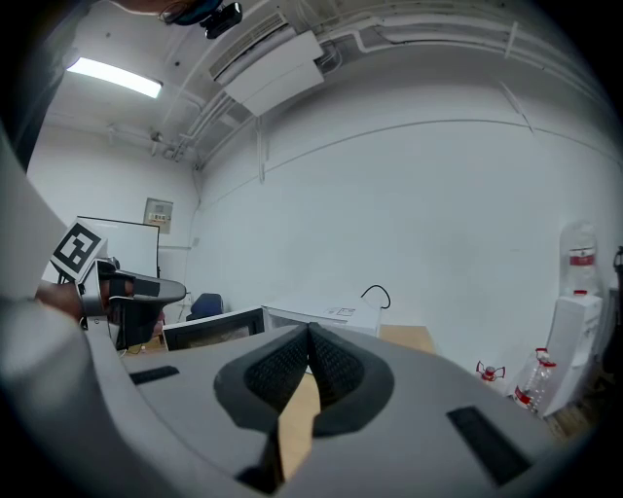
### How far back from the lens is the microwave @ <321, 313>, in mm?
That's 429 mm.

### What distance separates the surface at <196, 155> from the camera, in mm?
Roughly 1872 mm from the viewpoint.

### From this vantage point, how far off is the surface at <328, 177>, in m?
It's roughly 1.020 m from the lens.

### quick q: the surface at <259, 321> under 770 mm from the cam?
Yes

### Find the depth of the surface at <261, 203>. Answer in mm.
Its depth is about 1339 mm.

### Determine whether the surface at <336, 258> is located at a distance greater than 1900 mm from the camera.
No

